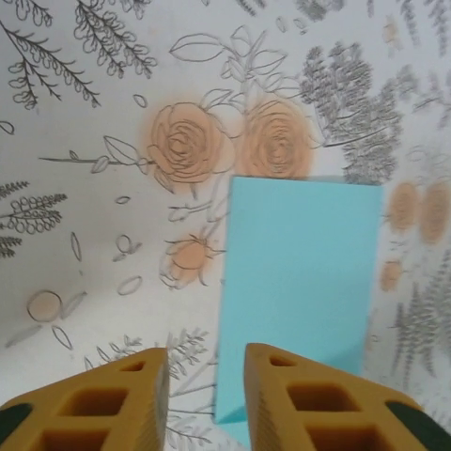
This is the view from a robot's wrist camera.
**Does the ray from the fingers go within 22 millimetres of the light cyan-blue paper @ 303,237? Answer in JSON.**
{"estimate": false}

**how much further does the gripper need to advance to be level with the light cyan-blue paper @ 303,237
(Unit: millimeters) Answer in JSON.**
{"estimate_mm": 75}

